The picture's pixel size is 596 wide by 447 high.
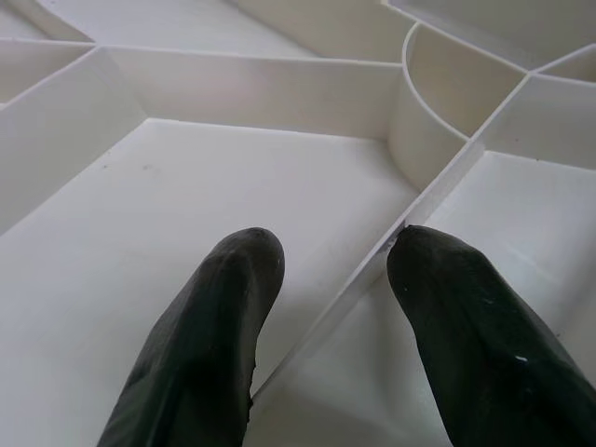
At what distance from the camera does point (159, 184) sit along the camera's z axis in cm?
16.6

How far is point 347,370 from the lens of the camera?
0.331ft

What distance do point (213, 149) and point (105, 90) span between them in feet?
0.183

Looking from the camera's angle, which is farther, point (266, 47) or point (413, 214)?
point (266, 47)

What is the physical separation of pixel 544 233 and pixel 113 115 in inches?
7.25

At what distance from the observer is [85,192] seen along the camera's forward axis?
0.168m

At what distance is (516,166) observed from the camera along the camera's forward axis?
0.441 feet

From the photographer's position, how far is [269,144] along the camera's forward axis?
0.168 metres

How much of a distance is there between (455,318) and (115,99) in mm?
175

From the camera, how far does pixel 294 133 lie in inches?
6.63

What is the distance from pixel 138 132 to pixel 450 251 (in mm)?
166

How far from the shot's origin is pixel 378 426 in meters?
0.093

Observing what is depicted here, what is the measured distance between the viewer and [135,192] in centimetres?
16.5

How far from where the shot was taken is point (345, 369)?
0.101 meters

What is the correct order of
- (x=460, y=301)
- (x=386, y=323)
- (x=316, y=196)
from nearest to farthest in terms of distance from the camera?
(x=460, y=301) → (x=386, y=323) → (x=316, y=196)

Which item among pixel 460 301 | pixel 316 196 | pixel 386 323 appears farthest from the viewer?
pixel 316 196

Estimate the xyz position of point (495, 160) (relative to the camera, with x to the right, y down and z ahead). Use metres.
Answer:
(0.072, -0.023, 0.138)

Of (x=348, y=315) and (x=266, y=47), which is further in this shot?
(x=266, y=47)

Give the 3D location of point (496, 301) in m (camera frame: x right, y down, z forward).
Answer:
(0.032, 0.013, 0.061)

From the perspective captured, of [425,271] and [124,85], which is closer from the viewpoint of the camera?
[425,271]

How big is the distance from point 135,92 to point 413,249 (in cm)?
15.6

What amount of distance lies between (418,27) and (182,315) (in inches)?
5.15

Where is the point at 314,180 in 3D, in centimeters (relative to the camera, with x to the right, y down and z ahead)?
(0.6, -1.7, 15.3)
